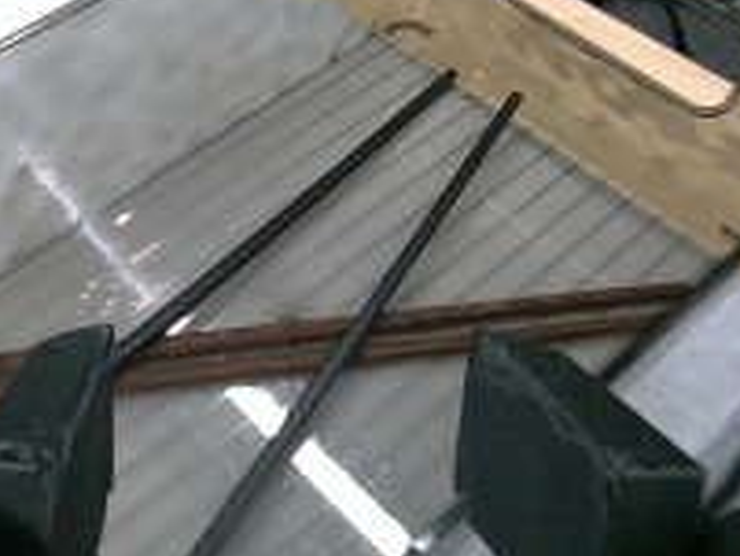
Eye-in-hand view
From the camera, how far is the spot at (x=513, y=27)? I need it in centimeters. About 28.7 centimeters.
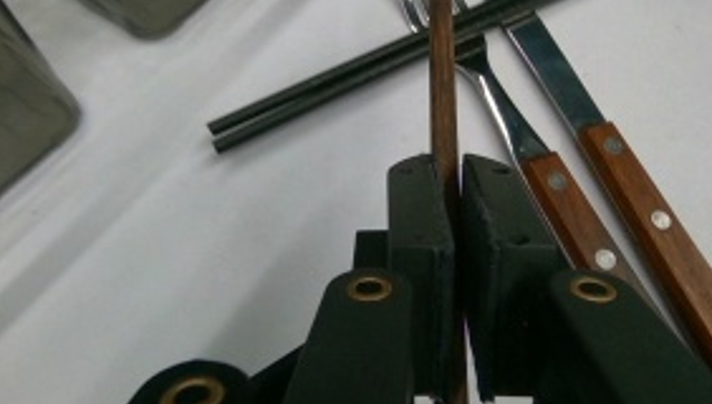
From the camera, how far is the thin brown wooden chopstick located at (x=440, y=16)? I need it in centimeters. About 10.1 centimeters.
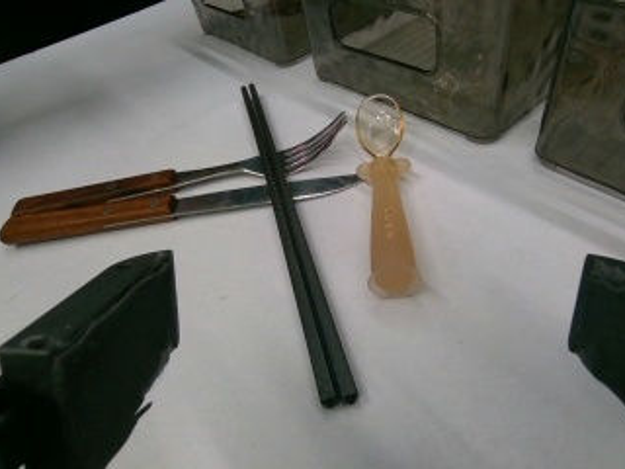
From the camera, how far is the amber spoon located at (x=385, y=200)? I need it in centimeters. About 19.2 centimeters.
